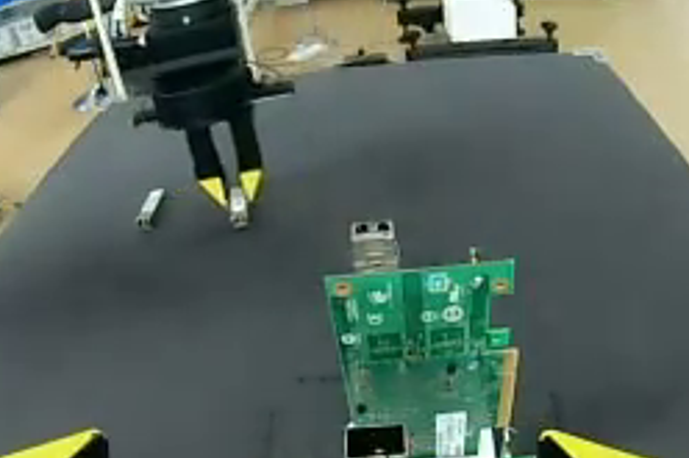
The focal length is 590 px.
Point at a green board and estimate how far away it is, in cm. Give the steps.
Position in the image: (426, 365)
Edges: (342, 371), (513, 355)
Span in the image = sqrt((513 - 342)^2 + (371 - 355)^2) = 172 px
True span ≈ 6.6 cm
Depth = focal length * true span / span in the image = 590 * 6.6 / 172 = 22.6 cm
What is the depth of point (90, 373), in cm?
37.3
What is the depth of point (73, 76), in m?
3.434
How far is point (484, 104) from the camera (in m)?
0.606
